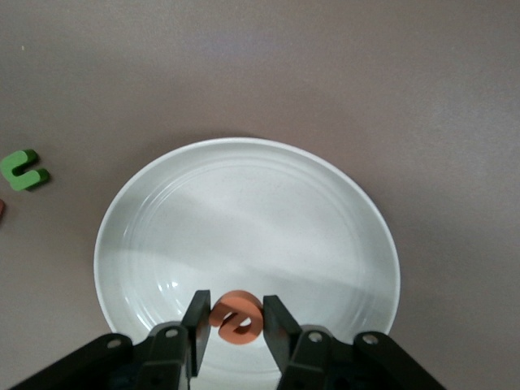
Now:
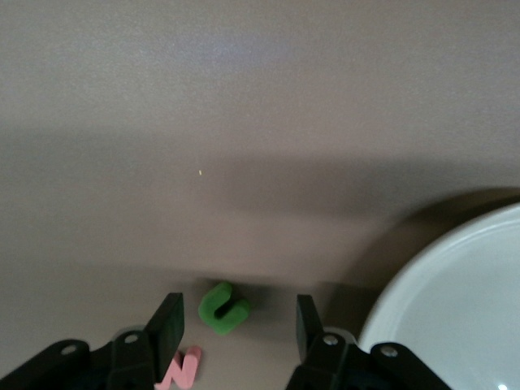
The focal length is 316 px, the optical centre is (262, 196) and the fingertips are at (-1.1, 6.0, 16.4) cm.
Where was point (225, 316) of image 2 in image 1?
[21, 175]
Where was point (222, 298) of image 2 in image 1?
[20, 160]
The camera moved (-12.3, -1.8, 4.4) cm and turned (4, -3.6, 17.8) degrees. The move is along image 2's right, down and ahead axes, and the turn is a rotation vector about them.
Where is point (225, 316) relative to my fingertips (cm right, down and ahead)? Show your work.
Match in image 1: (21, 175)
Lens distortion: small
Corrected for the turn = (21, 175) rotated by (-4, 3.6, -17.8) degrees = (58, 266)
Disparity in x = 58 - 225 = -167 px
Pixels from centre = 58 - 262 = -204 px
Depth = (focal length · move right - pixels from centre · move ahead) / disparity = (316 · (-12.3) - (-204) · 4.4) / (-167) = (-3886.8 - (-897.6)) / (-167) = -2989.2 / (-167) = 17.9 cm
Right of the camera = (x - centre x) · depth / focal length = (225 - 262) · 17.9 / 316 = -2.1 cm
Down from the camera = (y - centre y) · depth / focal length = (316 - 196) · 17.9 / 316 = 6.8 cm
Offset = (right, down, depth) - fingertips = (-2.1, 6.8, 17.9) - (-1.1, 6.0, 16.4) = (-1.0, 0.8, 1.5) cm
Is that point where the fingertips would close? maybe
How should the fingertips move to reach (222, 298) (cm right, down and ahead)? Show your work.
Match in image 1: (20, 160)
Lens distortion: small
Corrected for the turn = (20, 160) rotated by (-4, 3.6, -17.8) degrees = (53, 252)
Disparity in x = 53 - 222 = -169 px
Pixels from centre = 53 - 262 = -209 px
Depth = (focal length · move right - pixels from centre · move ahead) / disparity = (316 · (-12.3) - (-209) · 4.4) / (-169) = (-3886.8 - (-919.6)) / (-169) = -2967.2 / (-169) = 17.6 cm
Right of the camera = (x - centre x) · depth / focal length = (222 - 262) · 17.6 / 316 = -2.2 cm
Down from the camera = (y - centre y) · depth / focal length = (298 - 196) · 17.6 / 316 = 5.7 cm
Offset = (right, down, depth) - fingertips = (-2.2, 5.7, 17.6) - (-1.1, 6.0, 16.4) = (-1.1, -0.3, 1.2) cm
Is that point where the fingertips would close? maybe
